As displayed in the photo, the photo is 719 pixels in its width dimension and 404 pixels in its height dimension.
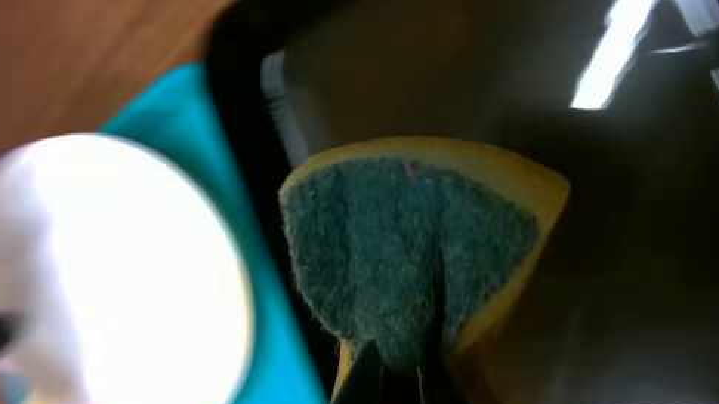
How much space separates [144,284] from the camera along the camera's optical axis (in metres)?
0.281

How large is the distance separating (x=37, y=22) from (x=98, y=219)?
17.6 cm

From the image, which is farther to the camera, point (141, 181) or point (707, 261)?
point (141, 181)

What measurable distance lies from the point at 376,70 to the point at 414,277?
0.134 m

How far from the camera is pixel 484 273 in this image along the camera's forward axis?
90 millimetres

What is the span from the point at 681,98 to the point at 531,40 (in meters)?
0.053

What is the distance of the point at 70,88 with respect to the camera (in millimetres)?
348

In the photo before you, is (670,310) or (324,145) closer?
(670,310)

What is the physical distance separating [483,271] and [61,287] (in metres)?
0.296

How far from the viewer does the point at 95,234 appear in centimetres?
28.4

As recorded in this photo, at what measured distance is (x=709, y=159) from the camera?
0.144 metres

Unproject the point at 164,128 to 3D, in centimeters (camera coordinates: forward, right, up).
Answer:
(29.4, -11.5, 4.4)

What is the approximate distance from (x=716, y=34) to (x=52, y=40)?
392mm

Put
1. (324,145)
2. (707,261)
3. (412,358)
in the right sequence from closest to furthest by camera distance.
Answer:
(412,358) < (707,261) < (324,145)

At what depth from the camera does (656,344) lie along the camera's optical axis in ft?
0.535

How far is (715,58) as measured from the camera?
0.138 meters

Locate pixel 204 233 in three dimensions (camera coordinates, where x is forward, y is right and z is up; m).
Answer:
(0.255, -0.079, -0.016)

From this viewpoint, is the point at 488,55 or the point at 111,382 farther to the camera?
the point at 111,382

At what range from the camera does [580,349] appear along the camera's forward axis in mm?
178

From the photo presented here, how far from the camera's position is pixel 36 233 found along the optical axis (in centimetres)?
29.7

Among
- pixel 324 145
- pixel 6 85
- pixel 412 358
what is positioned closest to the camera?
pixel 412 358

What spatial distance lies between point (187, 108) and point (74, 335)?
15.8 centimetres

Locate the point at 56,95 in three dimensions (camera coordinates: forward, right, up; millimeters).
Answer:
(359, -216, 77)
